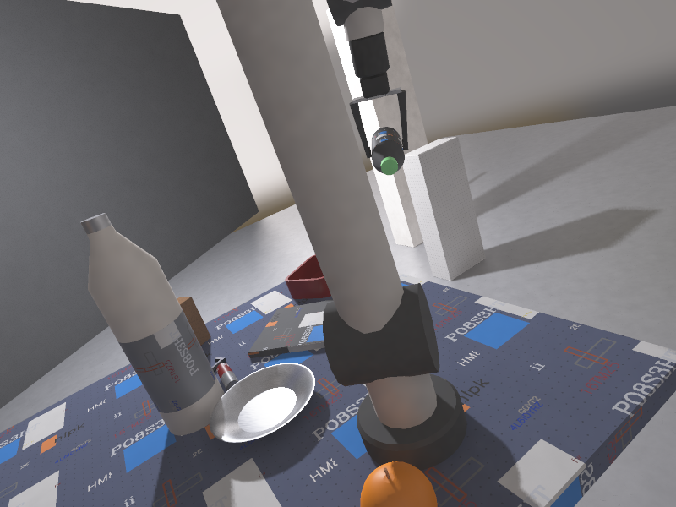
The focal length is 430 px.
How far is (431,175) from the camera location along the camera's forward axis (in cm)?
209.5

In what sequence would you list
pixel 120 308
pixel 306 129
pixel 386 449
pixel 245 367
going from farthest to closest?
pixel 245 367, pixel 120 308, pixel 386 449, pixel 306 129

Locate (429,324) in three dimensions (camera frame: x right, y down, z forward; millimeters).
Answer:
(90, 69, 423)

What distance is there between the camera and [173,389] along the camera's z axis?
1.861ft

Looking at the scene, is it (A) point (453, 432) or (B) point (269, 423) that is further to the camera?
(B) point (269, 423)

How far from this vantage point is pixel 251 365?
0.707 m

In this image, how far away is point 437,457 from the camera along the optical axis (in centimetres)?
41.1

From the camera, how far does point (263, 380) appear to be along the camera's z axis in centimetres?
63.0

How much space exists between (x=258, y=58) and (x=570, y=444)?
421 mm

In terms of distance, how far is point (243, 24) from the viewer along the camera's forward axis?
296 mm

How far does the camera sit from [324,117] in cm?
31.8

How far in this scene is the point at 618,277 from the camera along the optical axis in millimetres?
1816

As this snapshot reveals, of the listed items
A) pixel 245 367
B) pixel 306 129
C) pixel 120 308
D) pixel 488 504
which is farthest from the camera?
pixel 245 367

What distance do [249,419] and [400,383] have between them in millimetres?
259

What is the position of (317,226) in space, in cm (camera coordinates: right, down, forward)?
(-1.7, -2.2, 35.4)

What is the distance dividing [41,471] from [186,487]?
28.4cm

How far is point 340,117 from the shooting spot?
32.8cm

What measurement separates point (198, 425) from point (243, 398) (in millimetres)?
68

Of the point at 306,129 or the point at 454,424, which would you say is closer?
the point at 306,129

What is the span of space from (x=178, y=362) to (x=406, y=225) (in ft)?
7.758

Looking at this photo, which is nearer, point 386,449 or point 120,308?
point 386,449

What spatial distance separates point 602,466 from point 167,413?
50.7 cm

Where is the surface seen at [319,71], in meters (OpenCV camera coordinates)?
(-0.013, -0.132, 0.312)
